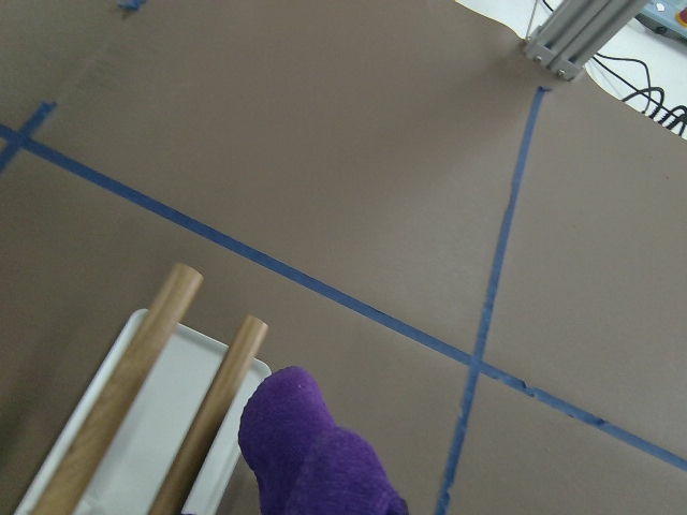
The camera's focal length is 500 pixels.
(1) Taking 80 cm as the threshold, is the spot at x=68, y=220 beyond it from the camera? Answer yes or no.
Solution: No
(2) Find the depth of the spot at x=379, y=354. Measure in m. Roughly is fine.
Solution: 0.40 m
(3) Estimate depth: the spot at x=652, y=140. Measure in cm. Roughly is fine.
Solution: 61 cm
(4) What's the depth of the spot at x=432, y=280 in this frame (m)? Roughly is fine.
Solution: 0.44 m
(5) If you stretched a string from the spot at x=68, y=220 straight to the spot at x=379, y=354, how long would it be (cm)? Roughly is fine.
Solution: 26 cm
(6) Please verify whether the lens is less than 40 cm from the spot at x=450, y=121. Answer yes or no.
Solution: No
